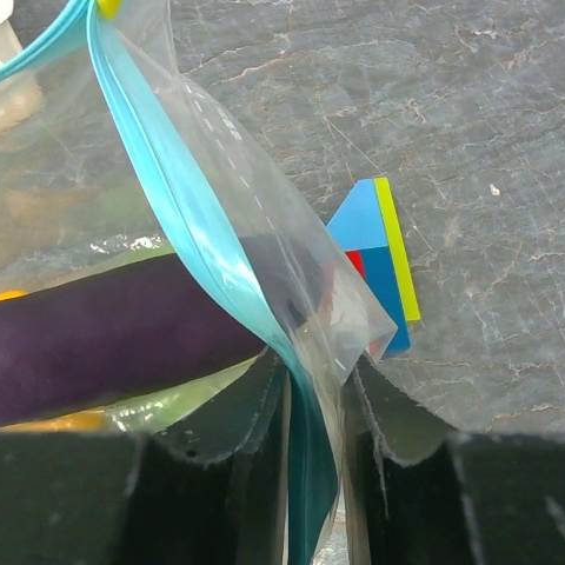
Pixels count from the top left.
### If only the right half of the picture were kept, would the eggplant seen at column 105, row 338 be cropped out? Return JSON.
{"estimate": "yes"}

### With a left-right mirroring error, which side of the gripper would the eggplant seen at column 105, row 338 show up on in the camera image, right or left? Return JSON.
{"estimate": "right"}

